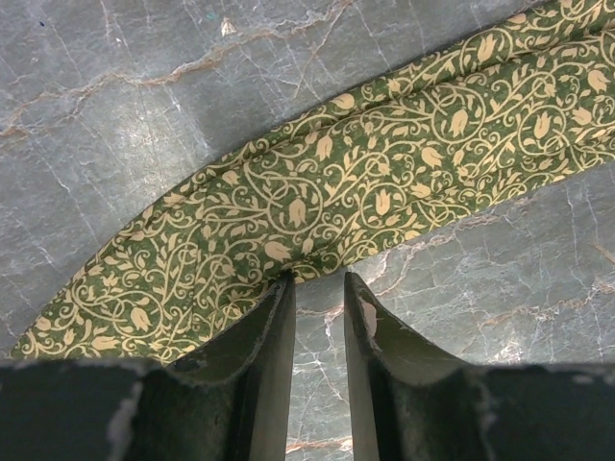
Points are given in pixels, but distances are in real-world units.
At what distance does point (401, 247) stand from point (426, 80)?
59mm

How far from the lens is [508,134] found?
0.14 metres

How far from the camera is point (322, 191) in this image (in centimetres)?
13.9

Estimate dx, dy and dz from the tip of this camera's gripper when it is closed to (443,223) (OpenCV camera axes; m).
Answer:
(0.046, -0.022, 0.000)

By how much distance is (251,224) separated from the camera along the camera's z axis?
0.460 ft

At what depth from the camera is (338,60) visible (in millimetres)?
130

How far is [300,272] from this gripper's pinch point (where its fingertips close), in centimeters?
0.8

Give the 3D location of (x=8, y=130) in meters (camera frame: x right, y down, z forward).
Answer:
(-0.088, -0.030, 0.125)

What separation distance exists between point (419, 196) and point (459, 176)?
0.051 feet

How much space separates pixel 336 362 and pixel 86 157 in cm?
11.5

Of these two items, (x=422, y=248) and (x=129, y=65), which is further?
(x=422, y=248)

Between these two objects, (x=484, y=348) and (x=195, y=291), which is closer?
(x=195, y=291)

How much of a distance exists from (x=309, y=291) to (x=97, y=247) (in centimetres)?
7.4

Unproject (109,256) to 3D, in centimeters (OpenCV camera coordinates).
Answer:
(-6.5, 0.9, 13.9)

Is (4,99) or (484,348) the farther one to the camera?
(484,348)

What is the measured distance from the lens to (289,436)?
0.17m

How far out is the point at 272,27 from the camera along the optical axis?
12.5 centimetres

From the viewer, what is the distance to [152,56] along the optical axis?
12.3 centimetres

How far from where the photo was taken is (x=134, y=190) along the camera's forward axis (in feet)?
0.44

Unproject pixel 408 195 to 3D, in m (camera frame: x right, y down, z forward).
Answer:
(0.035, -0.012, 0.142)

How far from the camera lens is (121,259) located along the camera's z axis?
0.459 feet

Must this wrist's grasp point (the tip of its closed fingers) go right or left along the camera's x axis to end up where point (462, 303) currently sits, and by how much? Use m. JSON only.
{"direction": "right", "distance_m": 0.059}

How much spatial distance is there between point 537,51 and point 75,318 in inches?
7.08

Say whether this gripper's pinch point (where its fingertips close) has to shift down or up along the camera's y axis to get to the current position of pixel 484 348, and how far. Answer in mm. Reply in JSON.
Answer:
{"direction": "down", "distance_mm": 31}

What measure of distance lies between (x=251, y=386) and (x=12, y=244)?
11.4 centimetres
